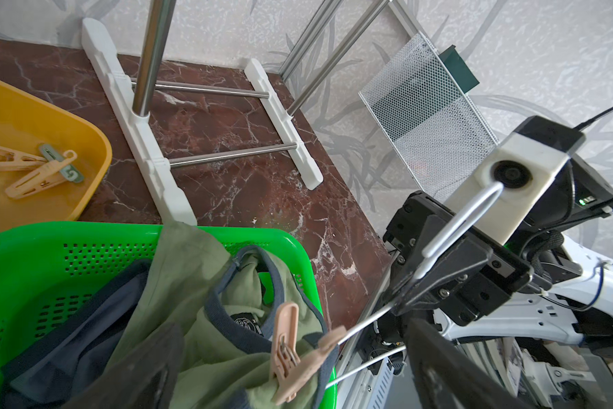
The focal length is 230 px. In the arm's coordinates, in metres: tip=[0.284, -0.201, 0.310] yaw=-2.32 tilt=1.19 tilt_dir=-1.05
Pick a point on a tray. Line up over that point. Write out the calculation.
Tray: at (21, 116)
Where the gripper would land: (152, 364)
Gap right in the picture ~ -0.232 m
Gap up in the picture ~ 0.235 m
Picture right, in the arm's axes = (cos(yaw), sin(yaw)) = (cos(-2.32), sin(-2.32)) = (-0.681, -0.732)
Picture up, in the arm's axes = (-sin(yaw), cos(yaw)) = (0.732, -0.681)
Move = gap right * picture right + gap up * picture up = -0.232 * (-0.681, -0.732) + 0.235 * (0.732, -0.681) = (0.330, 0.010) m
New position = tip + move = (0.284, -0.201) + (0.330, 0.010) = (0.614, -0.191) m
Distance to move = sqrt(0.330**2 + 0.010**2) = 0.330 m
Lined up before the move (within 0.02 m)? 0.330 >= 0.02, so no
